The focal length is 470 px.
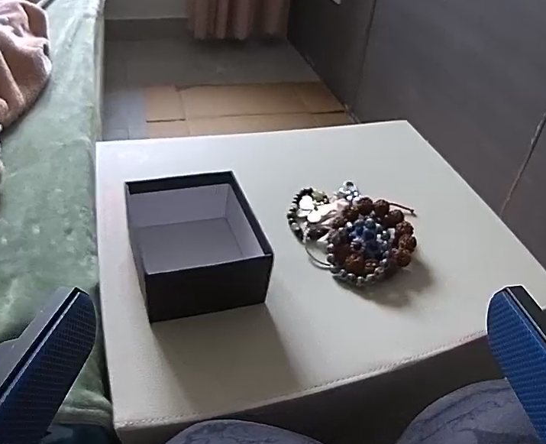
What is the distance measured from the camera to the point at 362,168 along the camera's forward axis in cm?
56.9

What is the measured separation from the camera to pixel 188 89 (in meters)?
1.580

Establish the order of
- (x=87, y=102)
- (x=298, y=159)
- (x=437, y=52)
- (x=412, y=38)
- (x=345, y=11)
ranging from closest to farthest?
(x=298, y=159), (x=87, y=102), (x=437, y=52), (x=412, y=38), (x=345, y=11)

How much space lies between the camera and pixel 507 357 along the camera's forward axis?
0.321ft

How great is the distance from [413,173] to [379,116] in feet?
2.854

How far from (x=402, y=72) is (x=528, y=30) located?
1.580ft

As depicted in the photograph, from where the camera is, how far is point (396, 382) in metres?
0.368

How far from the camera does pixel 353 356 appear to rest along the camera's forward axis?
36.7 centimetres

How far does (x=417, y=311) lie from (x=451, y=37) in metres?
0.853

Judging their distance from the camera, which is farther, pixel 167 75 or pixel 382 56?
pixel 167 75

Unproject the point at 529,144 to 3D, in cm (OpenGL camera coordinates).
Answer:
(51.8, 14.1, -84.0)

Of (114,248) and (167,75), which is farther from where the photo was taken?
(167,75)

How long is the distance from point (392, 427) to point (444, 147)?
83.6 centimetres

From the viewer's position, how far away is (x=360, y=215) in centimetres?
47.7

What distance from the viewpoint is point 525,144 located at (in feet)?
2.783

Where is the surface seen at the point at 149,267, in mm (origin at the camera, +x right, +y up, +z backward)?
(-110, -42, -409)

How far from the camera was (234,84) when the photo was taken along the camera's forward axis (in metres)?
1.655

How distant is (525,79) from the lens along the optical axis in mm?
820

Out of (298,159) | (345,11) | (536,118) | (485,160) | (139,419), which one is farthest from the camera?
(345,11)

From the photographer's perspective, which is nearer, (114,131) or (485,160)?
(485,160)

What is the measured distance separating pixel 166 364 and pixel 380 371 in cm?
16.6

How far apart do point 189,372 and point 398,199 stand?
0.316 m

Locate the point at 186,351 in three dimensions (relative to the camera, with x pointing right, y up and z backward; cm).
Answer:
(-6.7, -10.2, -35.4)
